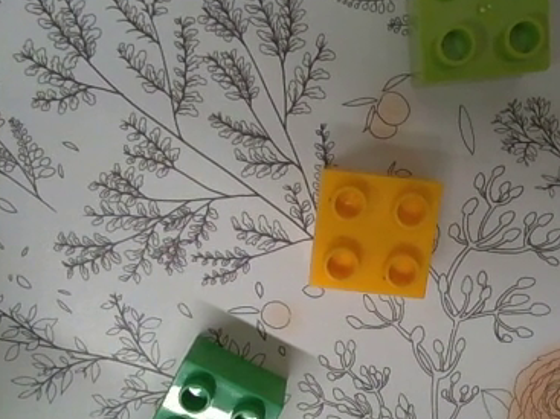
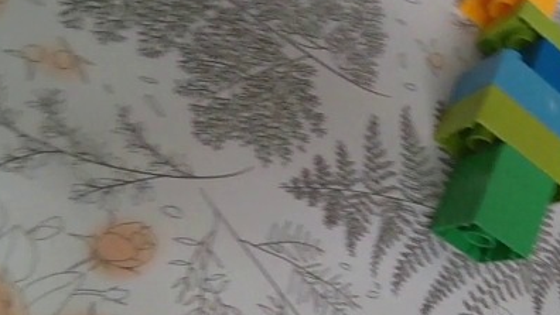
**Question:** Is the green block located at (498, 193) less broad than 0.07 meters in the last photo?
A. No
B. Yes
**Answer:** B

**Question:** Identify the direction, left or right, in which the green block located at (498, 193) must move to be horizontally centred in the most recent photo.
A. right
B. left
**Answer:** B

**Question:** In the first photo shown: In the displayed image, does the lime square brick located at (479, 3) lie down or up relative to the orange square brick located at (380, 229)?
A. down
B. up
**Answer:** B

